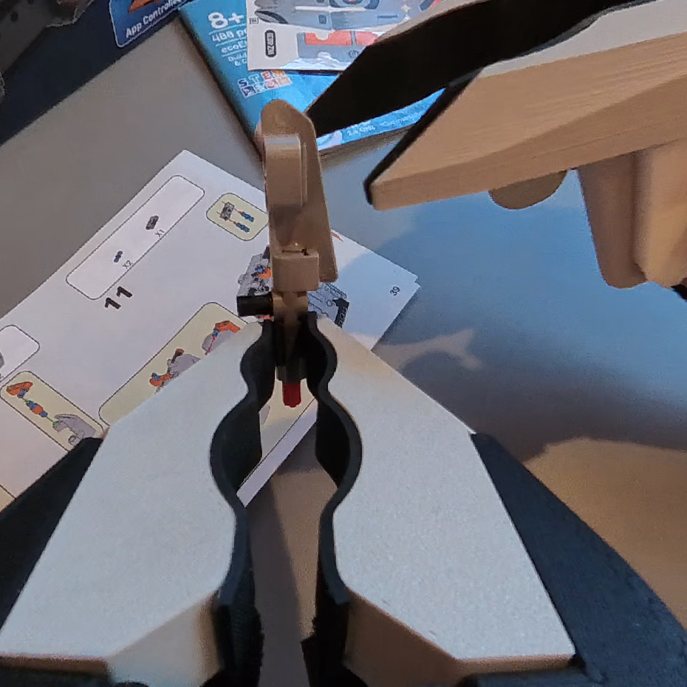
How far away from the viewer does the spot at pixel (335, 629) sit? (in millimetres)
71 mm

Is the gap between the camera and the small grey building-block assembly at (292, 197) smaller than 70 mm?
No

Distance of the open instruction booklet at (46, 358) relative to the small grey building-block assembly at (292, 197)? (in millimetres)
145 mm

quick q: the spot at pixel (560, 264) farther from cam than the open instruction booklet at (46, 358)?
Yes

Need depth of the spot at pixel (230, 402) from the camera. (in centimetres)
10.1 cm

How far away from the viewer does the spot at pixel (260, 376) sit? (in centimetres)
11.9 cm

